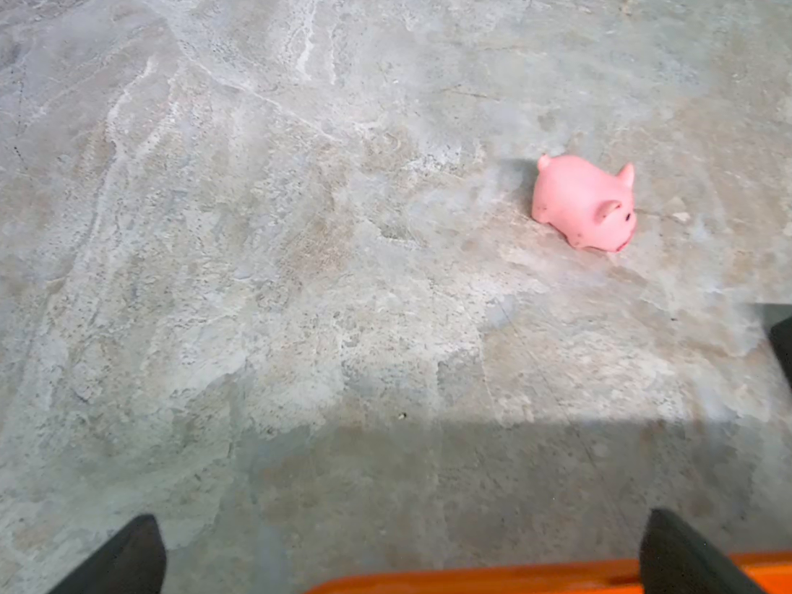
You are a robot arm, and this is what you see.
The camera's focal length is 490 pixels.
Q1. Which thirds line could the pink pig toy at (584, 201) reach without crossing the centre of the frame: left or right?
A1. right

Q2. Is the pink pig toy at (584, 201) less or more of a hazard to an arm working on the right side of the view than to one on the left?
A2. more

